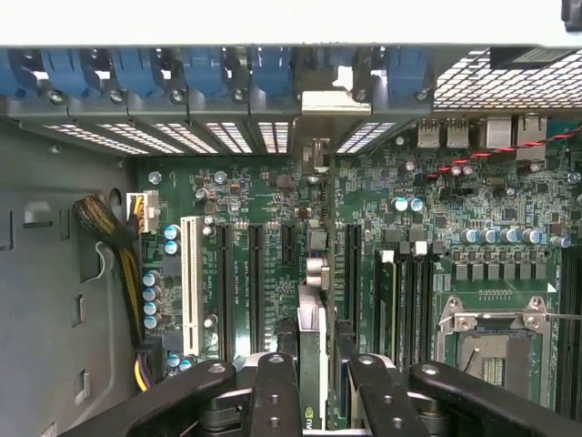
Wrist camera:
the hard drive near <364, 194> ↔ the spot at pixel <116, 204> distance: not visible
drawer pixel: drawer not visible
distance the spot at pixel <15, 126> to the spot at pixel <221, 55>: 8.6 centimetres
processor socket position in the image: <496, 350>
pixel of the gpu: <311, 338>
